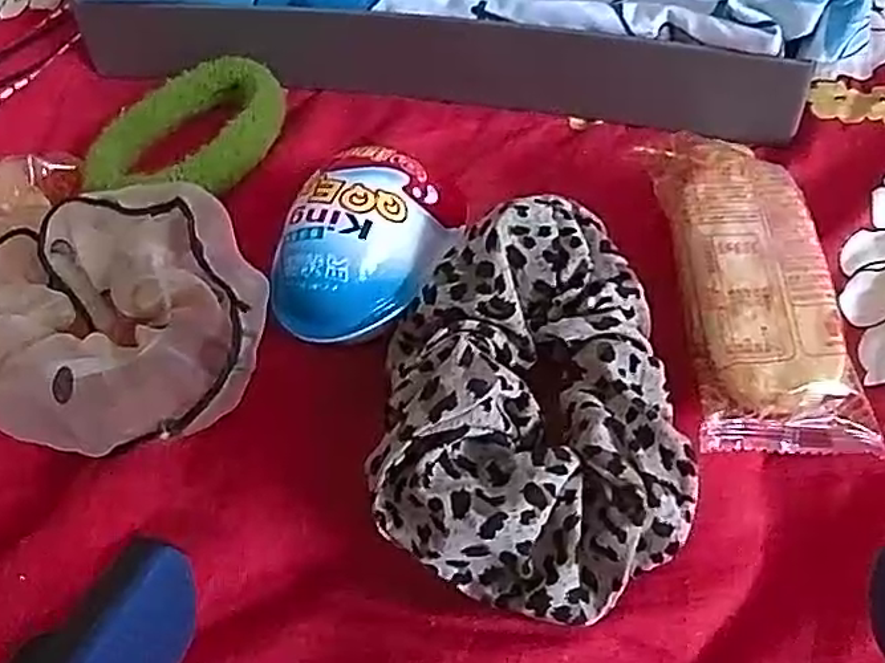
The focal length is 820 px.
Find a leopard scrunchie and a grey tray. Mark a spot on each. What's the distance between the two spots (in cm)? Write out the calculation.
Leopard scrunchie: pixel (527, 501), depth ~ 16.3 cm
Grey tray: pixel (726, 94), depth ~ 27.4 cm
Gap across the image ~ 13.3 cm
Depth gap = 27.4 - 16.3 = 11.1 cm
Total distance = sqrt(gap across the image**2 + depth gap**2) = sqrt(13.3**2 + 11.1**2) = 17.3 cm
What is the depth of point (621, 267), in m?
0.214
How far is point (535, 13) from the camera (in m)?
0.266
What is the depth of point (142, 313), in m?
0.207
